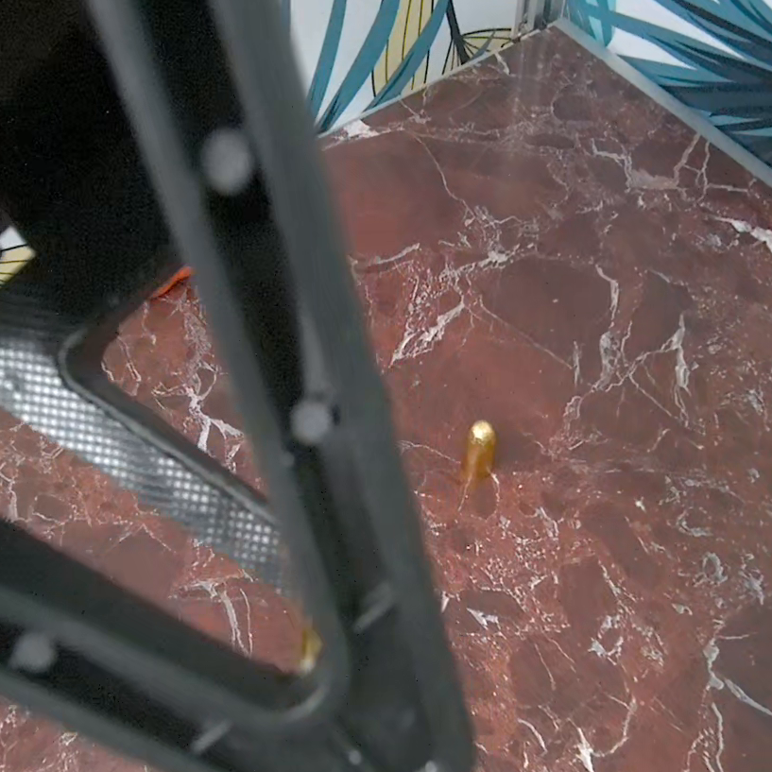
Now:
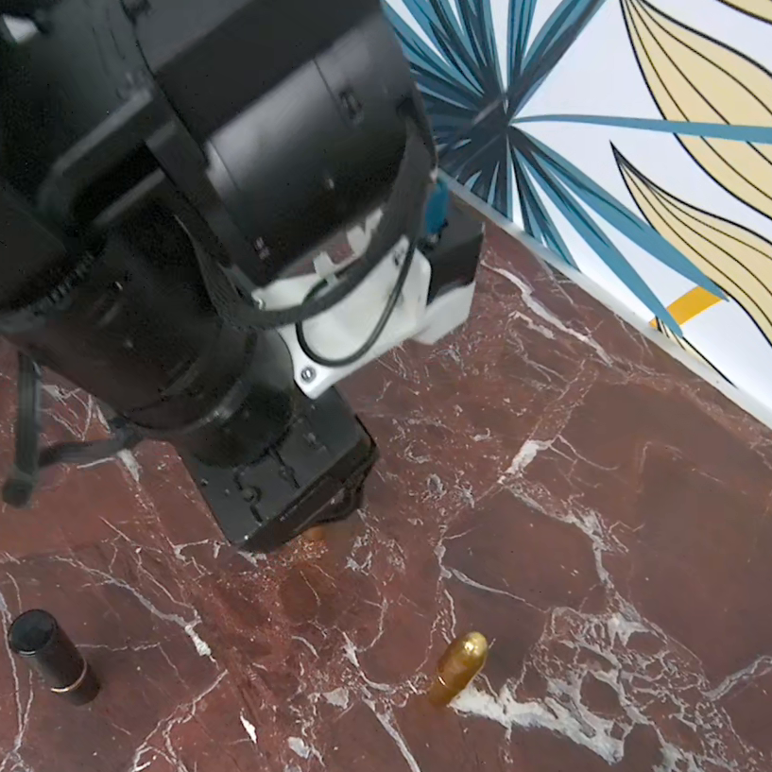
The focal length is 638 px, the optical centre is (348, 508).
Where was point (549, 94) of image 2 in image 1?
out of view
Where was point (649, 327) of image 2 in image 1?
out of view
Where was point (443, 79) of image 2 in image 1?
out of view
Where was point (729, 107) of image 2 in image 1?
out of view
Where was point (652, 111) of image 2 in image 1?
out of view
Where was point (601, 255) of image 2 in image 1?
out of view
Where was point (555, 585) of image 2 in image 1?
out of view
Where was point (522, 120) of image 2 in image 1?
out of view
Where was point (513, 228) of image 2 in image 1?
out of view
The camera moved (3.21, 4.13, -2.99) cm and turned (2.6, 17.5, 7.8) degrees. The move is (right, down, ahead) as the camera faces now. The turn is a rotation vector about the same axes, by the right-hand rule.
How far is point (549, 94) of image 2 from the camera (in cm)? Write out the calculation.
In image 1: out of view, so can't triangulate
Depth ≈ 49.6 cm
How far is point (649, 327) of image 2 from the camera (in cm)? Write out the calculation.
In image 1: out of view, so can't triangulate
Depth ≈ 53.5 cm
